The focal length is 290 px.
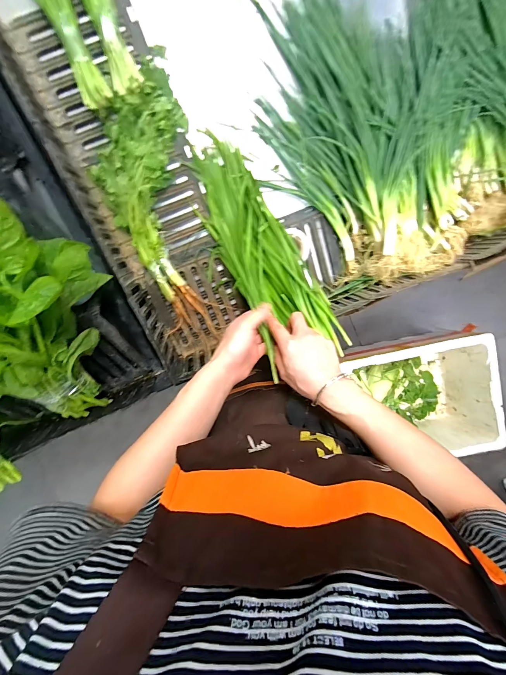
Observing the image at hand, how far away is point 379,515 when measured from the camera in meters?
0.201

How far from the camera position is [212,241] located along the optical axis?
0.519 metres

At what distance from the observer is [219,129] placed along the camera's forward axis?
480mm

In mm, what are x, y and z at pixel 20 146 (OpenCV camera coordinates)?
(-340, -279, 427)

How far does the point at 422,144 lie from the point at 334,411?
17.83 inches

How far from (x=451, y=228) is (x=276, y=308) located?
0.366 meters

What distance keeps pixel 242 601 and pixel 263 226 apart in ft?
1.528

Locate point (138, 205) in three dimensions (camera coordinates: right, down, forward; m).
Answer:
(-0.180, -0.207, 0.459)

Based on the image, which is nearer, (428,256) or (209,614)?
(209,614)

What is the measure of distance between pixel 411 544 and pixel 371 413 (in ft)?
0.600

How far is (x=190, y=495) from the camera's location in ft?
0.737

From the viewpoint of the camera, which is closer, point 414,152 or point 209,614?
point 209,614

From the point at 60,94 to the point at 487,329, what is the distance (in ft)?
5.423

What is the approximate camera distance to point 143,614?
0.153 meters

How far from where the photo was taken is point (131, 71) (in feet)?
1.351

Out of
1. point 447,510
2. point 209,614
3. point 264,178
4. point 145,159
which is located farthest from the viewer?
point 264,178

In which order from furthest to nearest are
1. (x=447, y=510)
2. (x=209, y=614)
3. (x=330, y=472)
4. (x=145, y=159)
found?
(x=145, y=159) > (x=447, y=510) > (x=330, y=472) > (x=209, y=614)

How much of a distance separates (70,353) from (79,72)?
15.04 inches

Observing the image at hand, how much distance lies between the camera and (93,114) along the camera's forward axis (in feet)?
1.438

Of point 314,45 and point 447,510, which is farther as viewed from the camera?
point 314,45

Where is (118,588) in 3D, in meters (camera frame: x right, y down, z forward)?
(-0.072, 0.134, 0.156)

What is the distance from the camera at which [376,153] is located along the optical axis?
466 millimetres

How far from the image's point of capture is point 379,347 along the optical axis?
131.1cm
